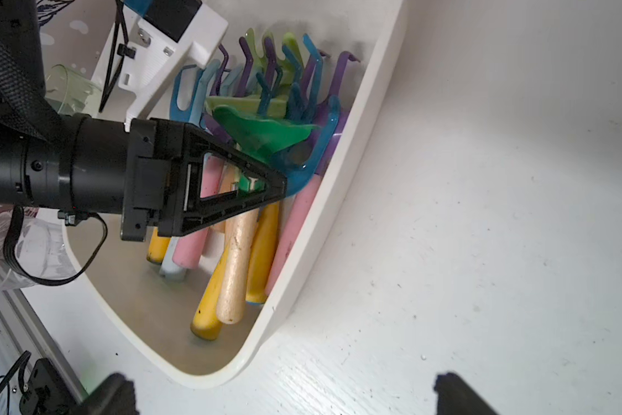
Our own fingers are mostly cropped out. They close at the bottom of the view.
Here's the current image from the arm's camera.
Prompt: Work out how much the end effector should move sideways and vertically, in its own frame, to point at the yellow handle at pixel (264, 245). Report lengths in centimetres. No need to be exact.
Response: It's 1 cm to the left and 9 cm down in the gripper's frame.

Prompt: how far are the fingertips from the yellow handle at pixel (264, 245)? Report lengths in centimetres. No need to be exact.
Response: About 21 cm straight-line.

